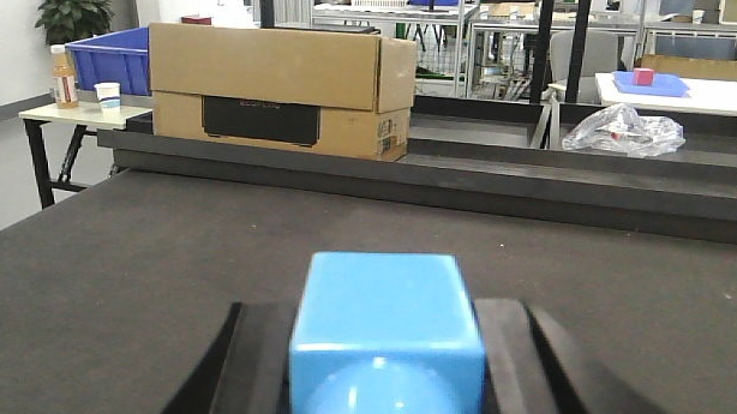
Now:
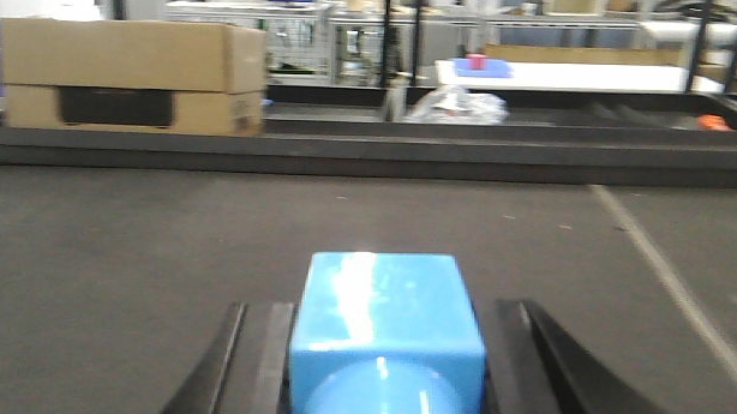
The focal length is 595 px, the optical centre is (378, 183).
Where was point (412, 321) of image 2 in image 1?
moved
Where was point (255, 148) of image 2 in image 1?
[400, 174]
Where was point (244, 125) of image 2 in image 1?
[389, 146]
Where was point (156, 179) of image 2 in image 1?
[295, 200]
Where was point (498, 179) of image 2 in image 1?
[695, 234]
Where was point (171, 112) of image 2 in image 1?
[315, 129]
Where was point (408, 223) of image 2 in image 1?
[583, 286]
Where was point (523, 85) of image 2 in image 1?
[702, 107]
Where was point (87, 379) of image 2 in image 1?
out of view
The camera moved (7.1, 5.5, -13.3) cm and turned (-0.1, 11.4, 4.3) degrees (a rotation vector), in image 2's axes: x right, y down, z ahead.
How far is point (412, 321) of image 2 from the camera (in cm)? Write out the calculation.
Same point in image 1: it moved, so can't triangulate
Depth: about 9.7 cm
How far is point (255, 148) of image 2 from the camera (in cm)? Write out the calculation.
Same point in image 1: (400, 174)
Lens distortion: small
Without the rotation = (400, 174) rotated by (0.1, -11.4, -4.3) degrees = (280, 176)
Parallax in y = 176 - 148 = 28 px
Pixels from centre = 176 - 183 = -7 px
Depth = (focal length * move down - pixels from centre * move ahead) / parallax = (595 * 5.5 - (-7) * (-13.3)) / 28 = (3272.5 - 93.1) / 28 = 3179.4 / 28 = 113.5 cm
